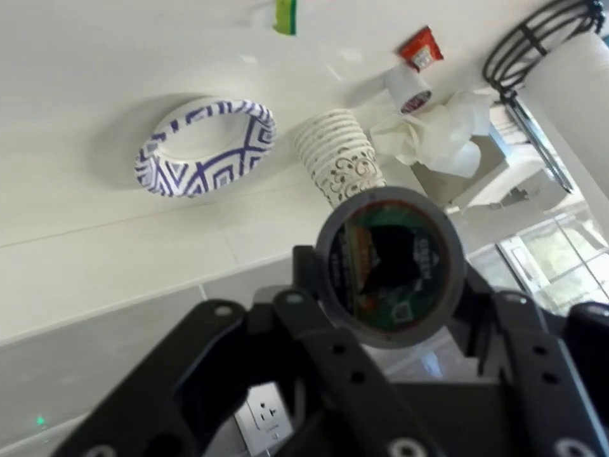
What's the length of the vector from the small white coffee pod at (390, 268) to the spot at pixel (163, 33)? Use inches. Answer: Approx. 11.5 inches
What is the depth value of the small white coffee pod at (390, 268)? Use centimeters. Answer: Approx. 14.7 centimeters
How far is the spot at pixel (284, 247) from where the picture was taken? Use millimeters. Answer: Approx. 633 millimeters
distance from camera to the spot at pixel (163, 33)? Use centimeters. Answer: Approx. 35.1 centimeters
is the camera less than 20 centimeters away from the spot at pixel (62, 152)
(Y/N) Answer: N
